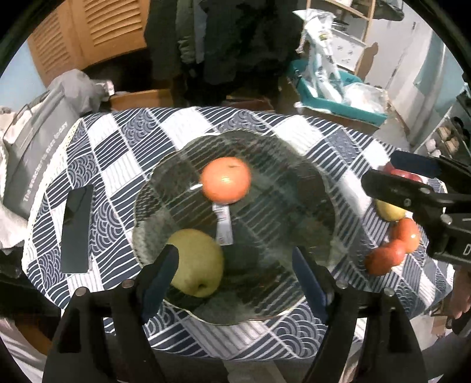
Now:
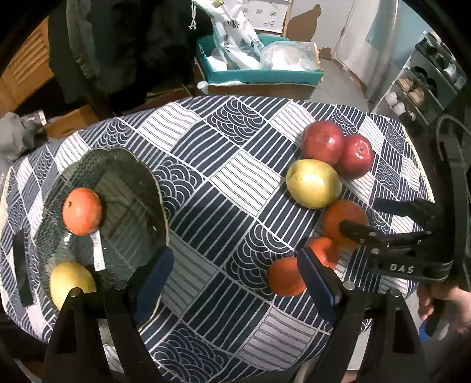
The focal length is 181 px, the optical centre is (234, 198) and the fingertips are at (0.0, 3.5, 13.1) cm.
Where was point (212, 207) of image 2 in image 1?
[340, 205]
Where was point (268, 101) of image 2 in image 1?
[362, 136]
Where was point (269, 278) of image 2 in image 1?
[366, 264]
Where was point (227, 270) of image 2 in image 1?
[349, 252]
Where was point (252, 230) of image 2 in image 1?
[359, 227]
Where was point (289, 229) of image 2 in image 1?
[375, 233]
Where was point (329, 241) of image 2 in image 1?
[401, 241]
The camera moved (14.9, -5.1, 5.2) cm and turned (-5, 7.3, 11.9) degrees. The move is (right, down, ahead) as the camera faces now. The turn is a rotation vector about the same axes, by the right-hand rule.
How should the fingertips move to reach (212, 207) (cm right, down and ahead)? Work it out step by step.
Match in image 1: (340, 205)
Lens distortion: too large to triangulate
Depth by eye ≈ 20.3 cm
Right of the camera = (x - centre x) * depth / focal length = (212 - 234) * 20.3 / 181 = -2.5 cm
Down from the camera = (y - centre y) * depth / focal length = (207 - 198) * 20.3 / 181 = 1.0 cm
From the fingertips = (right, down, depth) - fingertips = (-2.5, 1.0, 20.3) - (0.0, 3.5, 13.1) = (-2.5, -2.5, 7.2) cm
If I closed now, would that point be between the fingertips? no
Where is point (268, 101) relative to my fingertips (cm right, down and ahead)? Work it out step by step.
Match in image 1: (362, 136)
Lens distortion: too large to triangulate
Depth by eye ≈ 27.4 cm
Right of the camera ≈ 5.8 cm
Down from the camera ≈ -16.7 cm
From the fingertips = (right, down, depth) - fingertips = (5.8, -16.7, 27.4) - (0.0, 3.5, 13.1) = (5.8, -20.2, 14.3) cm
If I closed now, would that point be between the fingertips? no
